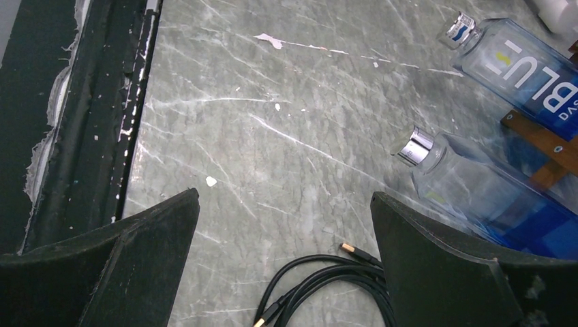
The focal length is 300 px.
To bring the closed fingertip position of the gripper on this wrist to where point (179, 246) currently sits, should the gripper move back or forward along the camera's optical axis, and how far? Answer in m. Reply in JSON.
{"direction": "back", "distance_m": 0.022}

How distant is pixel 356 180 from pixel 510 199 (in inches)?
5.42

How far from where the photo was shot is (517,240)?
0.263m

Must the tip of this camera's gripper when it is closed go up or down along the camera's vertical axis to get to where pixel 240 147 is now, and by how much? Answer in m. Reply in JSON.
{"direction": "up", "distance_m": 0.034}

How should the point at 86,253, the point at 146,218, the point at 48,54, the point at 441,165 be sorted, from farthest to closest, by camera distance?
the point at 48,54, the point at 441,165, the point at 146,218, the point at 86,253

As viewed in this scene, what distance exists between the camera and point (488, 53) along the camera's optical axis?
0.297 meters

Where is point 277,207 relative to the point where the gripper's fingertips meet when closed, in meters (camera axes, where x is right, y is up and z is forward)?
(-0.011, -0.026, 0.145)

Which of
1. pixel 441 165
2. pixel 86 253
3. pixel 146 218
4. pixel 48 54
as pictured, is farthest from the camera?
pixel 48 54

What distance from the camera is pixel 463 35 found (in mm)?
305

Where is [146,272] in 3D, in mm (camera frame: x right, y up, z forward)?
(-50, -38, 100)

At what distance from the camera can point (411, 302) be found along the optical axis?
97 millimetres

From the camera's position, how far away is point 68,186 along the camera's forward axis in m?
0.255

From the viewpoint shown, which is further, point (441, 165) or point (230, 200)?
point (230, 200)

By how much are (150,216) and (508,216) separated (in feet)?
0.924

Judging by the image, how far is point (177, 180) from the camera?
27.9 cm

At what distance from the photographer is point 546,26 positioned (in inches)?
18.41

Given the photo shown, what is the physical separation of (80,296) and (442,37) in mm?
361

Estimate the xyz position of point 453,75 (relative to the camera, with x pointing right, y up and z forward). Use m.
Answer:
(0.214, 0.116, 0.395)

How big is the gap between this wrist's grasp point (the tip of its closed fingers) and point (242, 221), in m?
0.146

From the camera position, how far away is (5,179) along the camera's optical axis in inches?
9.56

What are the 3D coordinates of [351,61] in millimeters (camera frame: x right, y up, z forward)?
(70, 123, 361)

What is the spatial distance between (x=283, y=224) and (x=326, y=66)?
0.191 meters

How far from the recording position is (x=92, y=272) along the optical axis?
7.3cm

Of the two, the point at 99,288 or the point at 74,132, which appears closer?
the point at 99,288

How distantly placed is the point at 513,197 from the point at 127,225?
28.0 cm

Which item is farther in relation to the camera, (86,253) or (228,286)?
(228,286)

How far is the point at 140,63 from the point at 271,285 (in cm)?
25.4
